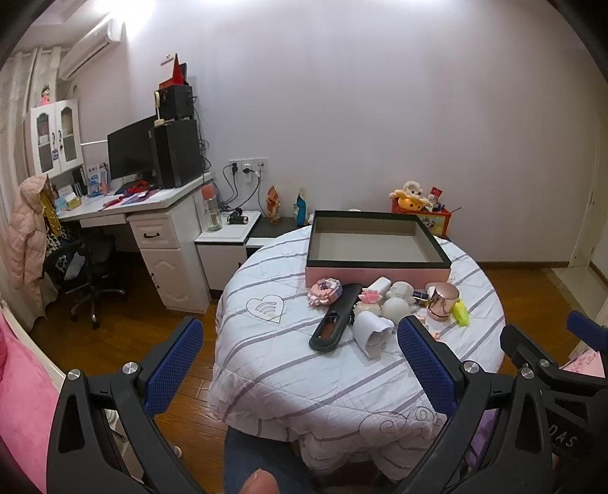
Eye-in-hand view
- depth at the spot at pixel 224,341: 13.8 inches
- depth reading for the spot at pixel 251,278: 17.9 inches
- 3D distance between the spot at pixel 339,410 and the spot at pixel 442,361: 8.8 inches
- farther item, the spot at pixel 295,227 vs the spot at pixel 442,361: the spot at pixel 295,227
